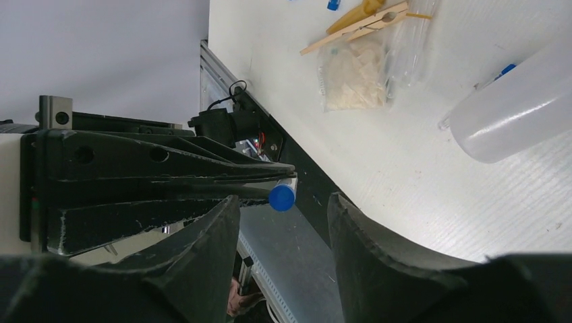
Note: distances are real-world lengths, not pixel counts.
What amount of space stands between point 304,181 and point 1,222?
452 millimetres

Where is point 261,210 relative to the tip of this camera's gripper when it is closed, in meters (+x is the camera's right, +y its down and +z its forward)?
(-0.063, 0.101, 0.592)

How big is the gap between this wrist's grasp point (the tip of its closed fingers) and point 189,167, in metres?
0.055

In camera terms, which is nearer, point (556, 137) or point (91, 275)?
point (91, 275)

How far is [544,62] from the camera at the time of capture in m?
0.198

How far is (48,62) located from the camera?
606mm

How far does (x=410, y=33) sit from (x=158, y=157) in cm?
28.7

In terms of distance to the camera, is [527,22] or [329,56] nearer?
[527,22]

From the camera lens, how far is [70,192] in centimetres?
13.1

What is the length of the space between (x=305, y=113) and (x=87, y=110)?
578 millimetres

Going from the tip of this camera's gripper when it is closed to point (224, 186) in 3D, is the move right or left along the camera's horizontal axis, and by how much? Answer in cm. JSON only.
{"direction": "left", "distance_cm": 3.5}

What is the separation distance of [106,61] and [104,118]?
62.3cm

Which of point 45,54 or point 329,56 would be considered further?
point 45,54

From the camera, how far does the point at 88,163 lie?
0.130 metres

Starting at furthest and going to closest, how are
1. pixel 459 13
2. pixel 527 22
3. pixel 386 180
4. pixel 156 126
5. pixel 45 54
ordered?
pixel 45 54, pixel 386 180, pixel 459 13, pixel 527 22, pixel 156 126

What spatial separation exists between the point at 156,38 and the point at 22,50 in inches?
9.98

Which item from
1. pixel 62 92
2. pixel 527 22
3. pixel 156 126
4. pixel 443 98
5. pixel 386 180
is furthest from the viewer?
pixel 62 92

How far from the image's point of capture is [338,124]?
43.5 cm

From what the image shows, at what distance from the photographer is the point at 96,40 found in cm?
62.6

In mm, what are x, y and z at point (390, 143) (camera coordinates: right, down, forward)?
(132, -26, 369)

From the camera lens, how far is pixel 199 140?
203 millimetres

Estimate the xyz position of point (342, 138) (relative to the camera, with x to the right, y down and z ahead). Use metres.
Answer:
(0.084, -0.039, 0.436)

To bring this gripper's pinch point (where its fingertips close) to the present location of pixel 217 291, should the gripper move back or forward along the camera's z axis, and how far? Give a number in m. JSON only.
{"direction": "back", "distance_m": 0.052}

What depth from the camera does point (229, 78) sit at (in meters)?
0.687

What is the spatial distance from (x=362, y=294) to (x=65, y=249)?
128 millimetres

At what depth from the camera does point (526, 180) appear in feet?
0.853

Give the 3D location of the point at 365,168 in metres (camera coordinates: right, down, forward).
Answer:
(0.113, 0.006, 0.414)
